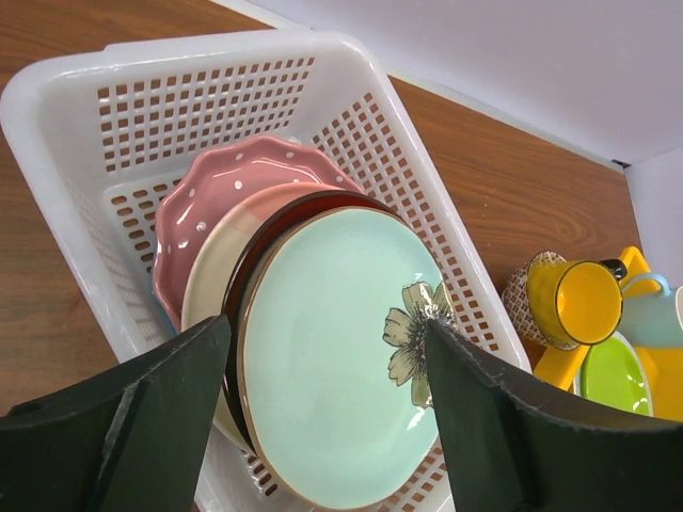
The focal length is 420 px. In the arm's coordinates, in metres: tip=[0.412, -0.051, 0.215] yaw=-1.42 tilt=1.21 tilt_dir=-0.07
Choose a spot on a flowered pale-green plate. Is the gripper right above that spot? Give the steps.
Flowered pale-green plate: at (337, 397)
Going straight down, the gripper lands at: (243, 351)
Gap right in the image ≈ 0.079 m
Gap up in the image ≈ -0.024 m
Image right, in the arm's axes = (cos(yaw), sin(yaw)) = (cos(-1.42), sin(-1.42)) = (0.150, -0.989)
Image up, in the arm's axes = (-sin(yaw), cos(yaw)) = (0.989, 0.150)
Move = gap right × image right + gap up × image up = 0.079 × (0.150, -0.989) + (-0.024) × (0.989, 0.150) = (-0.012, -0.082) m
Goal = tip + move = (0.412, -0.051) + (-0.012, -0.082) = (0.400, -0.133) m
Length of the move = √((-0.012)² + (-0.082)²) = 0.083 m
Lined up (within 0.02 m)? 0.083 ≥ 0.02, so no
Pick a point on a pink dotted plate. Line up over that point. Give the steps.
Pink dotted plate: at (231, 173)
Going straight down, the gripper lands at: (243, 351)
Gap right in the image ≈ -0.001 m
Gap up in the image ≈ 0.138 m
Image right, in the arm's axes = (cos(yaw), sin(yaw)) = (cos(-1.42), sin(-1.42)) = (0.150, -0.989)
Image up, in the arm's axes = (-sin(yaw), cos(yaw)) = (0.989, 0.150)
Move = gap right × image right + gap up × image up = -0.001 × (0.150, -0.989) + 0.138 × (0.989, 0.150) = (0.136, 0.022) m
Goal = tip + move = (0.412, -0.051) + (0.136, 0.022) = (0.548, -0.029) m
Length of the move = √(0.136² + 0.022²) = 0.138 m
Lined up before the move (within 0.02 m)? 0.138 ≥ 0.02, so no
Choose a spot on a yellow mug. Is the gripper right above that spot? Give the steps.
Yellow mug: at (574, 296)
Going straight down, the gripper lands at: (243, 351)
Gap right in the image ≈ 0.391 m
Gap up in the image ≈ 0.082 m
Image right, in the arm's axes = (cos(yaw), sin(yaw)) = (cos(-1.42), sin(-1.42)) = (0.150, -0.989)
Image up, in the arm's axes = (-sin(yaw), cos(yaw)) = (0.989, 0.150)
Move = gap right × image right + gap up × image up = 0.391 × (0.150, -0.989) + 0.082 × (0.989, 0.150) = (0.140, -0.374) m
Goal = tip + move = (0.412, -0.051) + (0.140, -0.374) = (0.552, -0.425) m
Length of the move = √(0.140² + (-0.374)²) = 0.399 m
Lined up (within 0.02 m)? 0.399 ≥ 0.02, so no
